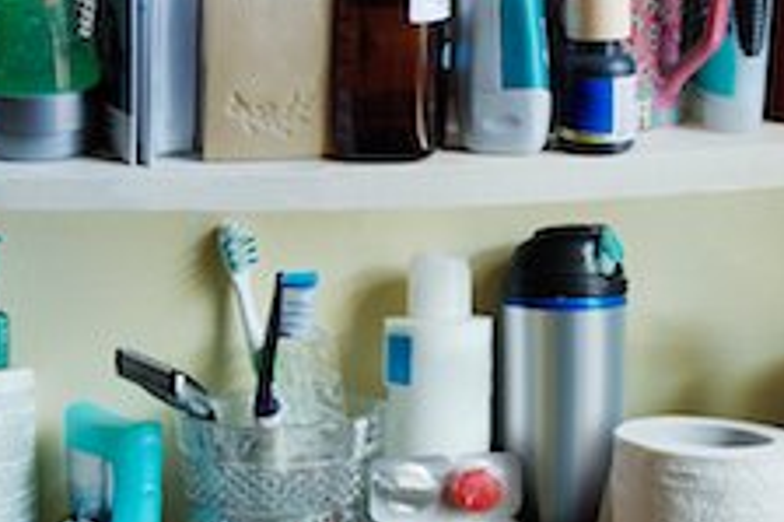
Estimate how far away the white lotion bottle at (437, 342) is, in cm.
110.1
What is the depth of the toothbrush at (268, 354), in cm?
108.2
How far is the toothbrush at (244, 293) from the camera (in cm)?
112.6
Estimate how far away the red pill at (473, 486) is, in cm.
107.1
